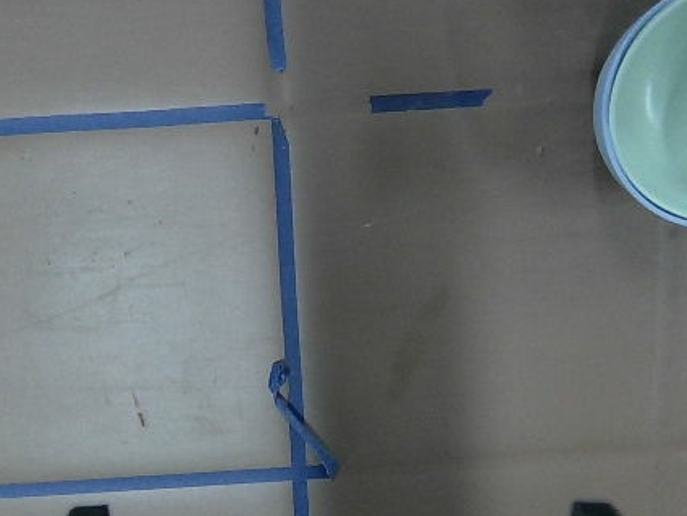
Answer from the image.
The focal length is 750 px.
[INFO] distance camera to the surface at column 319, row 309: 48 cm.
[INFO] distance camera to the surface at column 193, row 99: 45 cm.
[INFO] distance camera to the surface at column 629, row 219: 49 cm.
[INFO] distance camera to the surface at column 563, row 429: 51 cm.
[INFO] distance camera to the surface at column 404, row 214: 47 cm.
